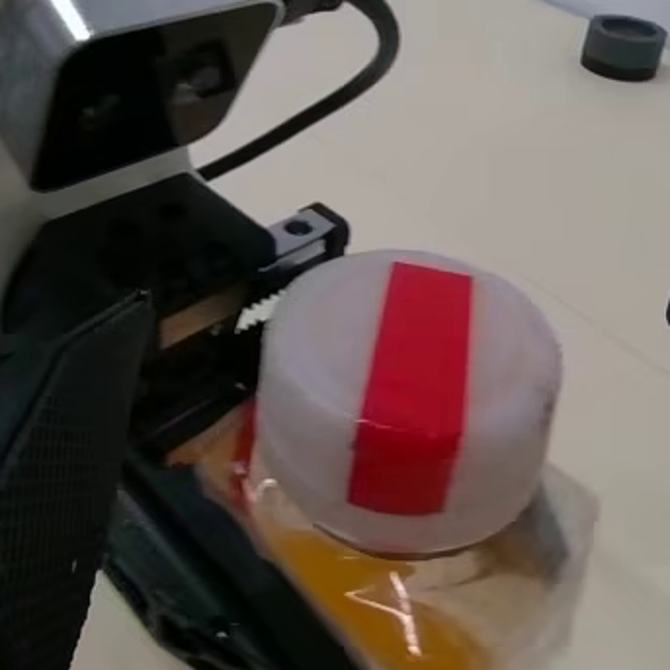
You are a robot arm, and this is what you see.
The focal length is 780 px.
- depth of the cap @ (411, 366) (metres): 0.089
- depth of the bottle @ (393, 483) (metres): 0.086
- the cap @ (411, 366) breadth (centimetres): 3.5
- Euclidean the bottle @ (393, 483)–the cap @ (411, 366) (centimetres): 1.3
